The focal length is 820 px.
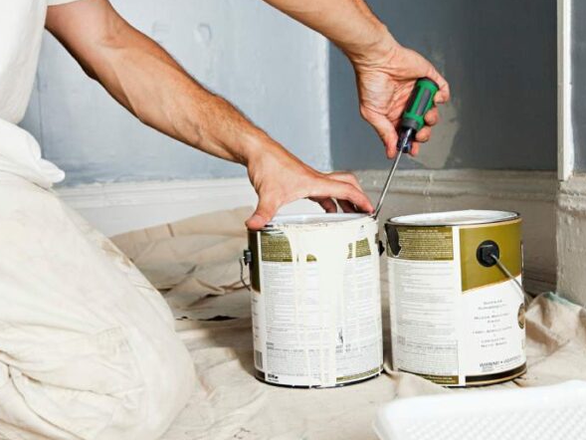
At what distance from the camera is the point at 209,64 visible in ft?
7.39

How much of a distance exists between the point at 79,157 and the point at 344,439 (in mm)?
1457

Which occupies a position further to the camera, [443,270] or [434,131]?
[434,131]

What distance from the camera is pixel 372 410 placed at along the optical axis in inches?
38.1

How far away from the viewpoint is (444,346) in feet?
3.33

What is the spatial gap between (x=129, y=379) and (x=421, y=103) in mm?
586

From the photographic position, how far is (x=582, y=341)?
117 centimetres

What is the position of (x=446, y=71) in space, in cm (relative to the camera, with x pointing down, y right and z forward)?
(-31, 33, 174)

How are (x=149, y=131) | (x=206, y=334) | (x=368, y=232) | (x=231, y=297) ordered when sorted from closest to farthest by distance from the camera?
(x=368, y=232)
(x=206, y=334)
(x=231, y=297)
(x=149, y=131)

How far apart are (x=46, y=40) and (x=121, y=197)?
44 cm

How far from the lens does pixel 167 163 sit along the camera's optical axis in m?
2.23

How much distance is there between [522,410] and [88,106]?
64.3 inches

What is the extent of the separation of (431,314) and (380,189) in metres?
1.04

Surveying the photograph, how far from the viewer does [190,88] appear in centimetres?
124

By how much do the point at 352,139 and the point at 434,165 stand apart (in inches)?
17.3

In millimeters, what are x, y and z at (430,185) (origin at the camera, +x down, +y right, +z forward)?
(-75, 303, 1805)

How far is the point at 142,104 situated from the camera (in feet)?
4.19

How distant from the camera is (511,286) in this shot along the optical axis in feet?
3.38

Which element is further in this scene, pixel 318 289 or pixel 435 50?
pixel 435 50

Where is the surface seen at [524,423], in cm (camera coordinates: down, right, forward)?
(19, 21, 74)

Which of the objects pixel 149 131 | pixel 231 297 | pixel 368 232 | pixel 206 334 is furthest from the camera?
pixel 149 131

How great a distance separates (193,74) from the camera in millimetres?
2249

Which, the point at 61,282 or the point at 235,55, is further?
the point at 235,55
